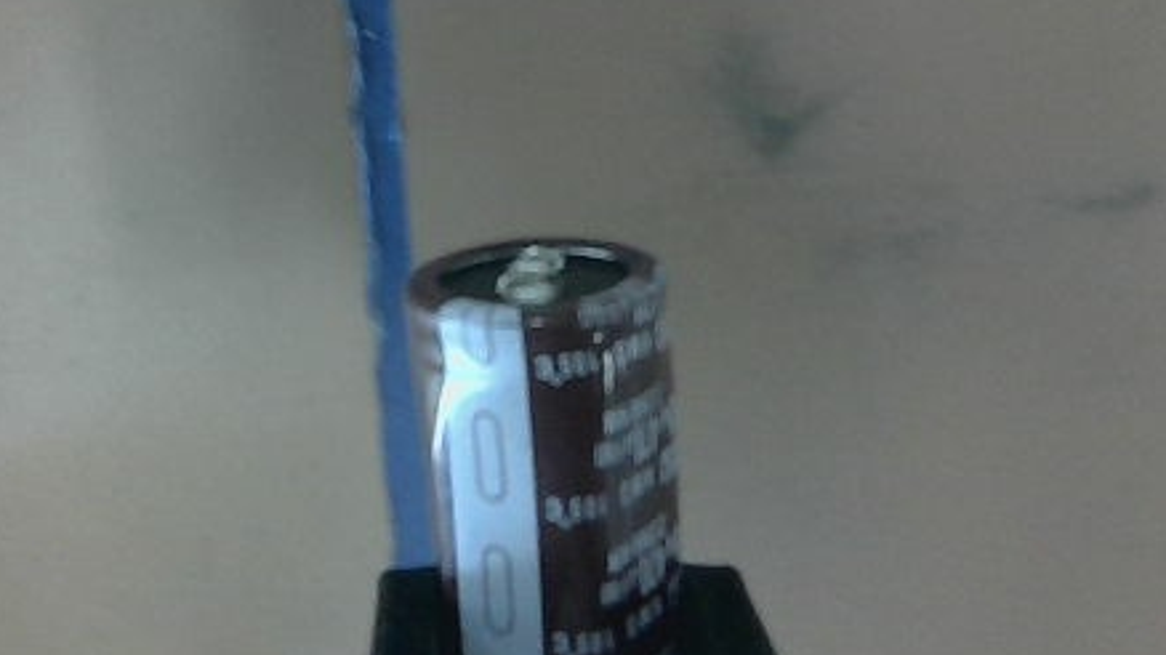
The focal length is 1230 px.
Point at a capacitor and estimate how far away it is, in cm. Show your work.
Location: (539, 339)
Endpoints: (437, 493), (673, 475)
Apparent size = √((673 − 437)² + (493 − 475)²) = 237 px
Actual size ≈ 2.7 cm
Depth = focal length × actual size ÷ apparent size = 1230 × 2.7 ÷ 237 = 14.0 cm
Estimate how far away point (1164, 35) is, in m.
0.246
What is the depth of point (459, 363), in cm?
13.4
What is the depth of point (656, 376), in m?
0.138
